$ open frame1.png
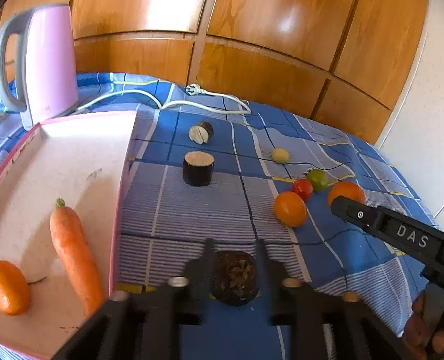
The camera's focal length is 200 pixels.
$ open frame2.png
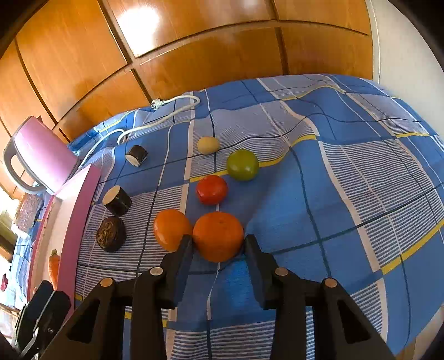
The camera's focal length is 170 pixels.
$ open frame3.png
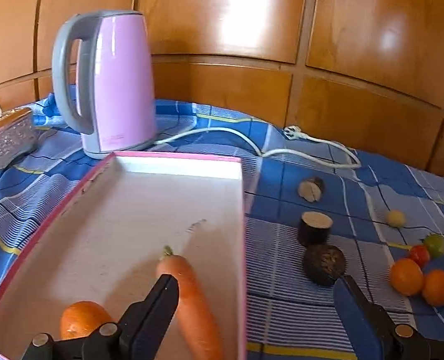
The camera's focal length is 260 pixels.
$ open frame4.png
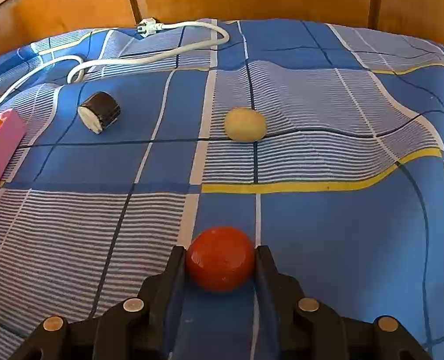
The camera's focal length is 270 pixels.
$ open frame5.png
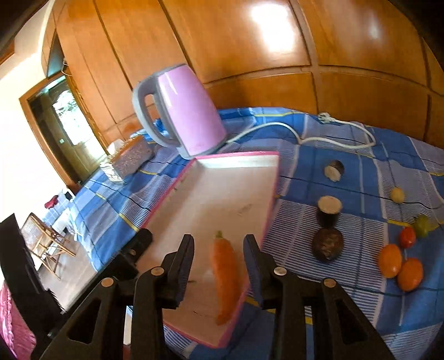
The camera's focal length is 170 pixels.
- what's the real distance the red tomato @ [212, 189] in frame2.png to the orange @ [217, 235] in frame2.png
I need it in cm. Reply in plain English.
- Around 5.9 cm.
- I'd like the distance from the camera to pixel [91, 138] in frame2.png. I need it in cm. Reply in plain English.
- That's 42.9 cm.
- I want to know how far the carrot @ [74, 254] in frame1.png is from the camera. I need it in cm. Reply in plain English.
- It's about 9.6 cm away.
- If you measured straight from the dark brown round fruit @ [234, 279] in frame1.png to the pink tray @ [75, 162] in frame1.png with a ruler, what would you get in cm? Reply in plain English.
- Around 22.5 cm, point to point.
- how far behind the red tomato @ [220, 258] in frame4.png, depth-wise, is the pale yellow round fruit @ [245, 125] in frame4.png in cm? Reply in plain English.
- by 7.1 cm
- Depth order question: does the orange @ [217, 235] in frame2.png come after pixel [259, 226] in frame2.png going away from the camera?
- nope
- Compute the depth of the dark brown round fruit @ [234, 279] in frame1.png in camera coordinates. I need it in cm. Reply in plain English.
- Somewhere near 11.1 cm.
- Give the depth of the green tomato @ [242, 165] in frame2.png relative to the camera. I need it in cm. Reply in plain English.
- 16.2 cm from the camera.
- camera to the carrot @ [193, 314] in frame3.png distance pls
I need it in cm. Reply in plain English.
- Depth: 14.2 cm.
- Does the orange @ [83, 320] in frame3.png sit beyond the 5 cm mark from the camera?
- yep
